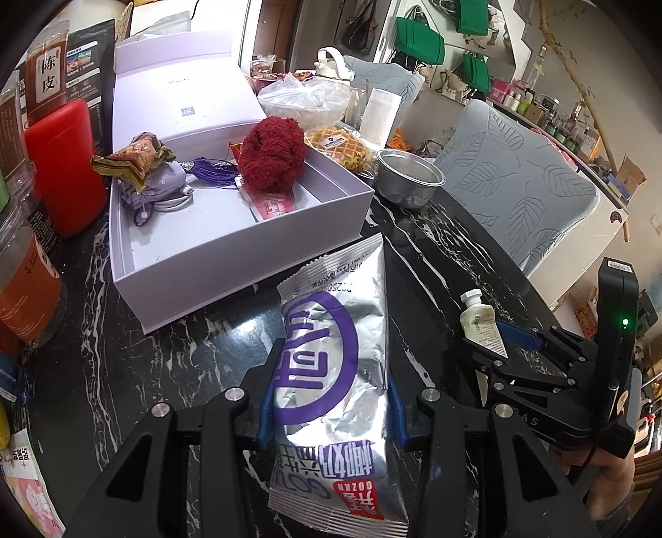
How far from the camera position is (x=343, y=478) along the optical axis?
0.064 meters

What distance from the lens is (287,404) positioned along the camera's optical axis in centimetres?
7.9

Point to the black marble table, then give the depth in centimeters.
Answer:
(124, 356), 13.4 centimeters

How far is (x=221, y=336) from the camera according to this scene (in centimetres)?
16.6

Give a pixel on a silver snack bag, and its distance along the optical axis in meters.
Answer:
[335, 373], 0.087 meters

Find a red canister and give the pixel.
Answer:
[62, 166]

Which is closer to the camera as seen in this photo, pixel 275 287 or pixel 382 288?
pixel 382 288

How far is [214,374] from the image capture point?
14.8 cm

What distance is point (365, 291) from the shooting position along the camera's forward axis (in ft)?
0.326

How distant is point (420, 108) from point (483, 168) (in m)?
1.819

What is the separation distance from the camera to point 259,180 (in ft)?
0.766

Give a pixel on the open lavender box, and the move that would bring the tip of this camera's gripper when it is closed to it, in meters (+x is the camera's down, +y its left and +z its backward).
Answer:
(232, 232), offset (-0.065, 0.061, -0.020)

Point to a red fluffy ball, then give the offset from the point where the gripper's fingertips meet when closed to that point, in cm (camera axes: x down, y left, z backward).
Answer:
[271, 155], offset (-15.8, 5.7, -9.6)

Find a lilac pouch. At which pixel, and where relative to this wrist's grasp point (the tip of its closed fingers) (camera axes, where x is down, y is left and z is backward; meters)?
(161, 184), offset (-0.134, 0.174, -0.079)

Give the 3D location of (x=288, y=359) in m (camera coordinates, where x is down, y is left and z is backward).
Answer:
(0.029, 0.015, -0.089)

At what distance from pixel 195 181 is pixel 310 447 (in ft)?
1.038

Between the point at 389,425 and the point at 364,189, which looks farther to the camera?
the point at 364,189

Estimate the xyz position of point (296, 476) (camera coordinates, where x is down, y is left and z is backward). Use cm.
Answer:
(6.8, 1.1, -6.8)

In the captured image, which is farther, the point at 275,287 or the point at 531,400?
the point at 275,287

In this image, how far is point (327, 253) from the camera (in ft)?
0.790

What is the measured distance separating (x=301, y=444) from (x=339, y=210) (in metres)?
0.177

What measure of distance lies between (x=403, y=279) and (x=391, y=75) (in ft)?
2.450

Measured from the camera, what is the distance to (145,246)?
0.196 meters
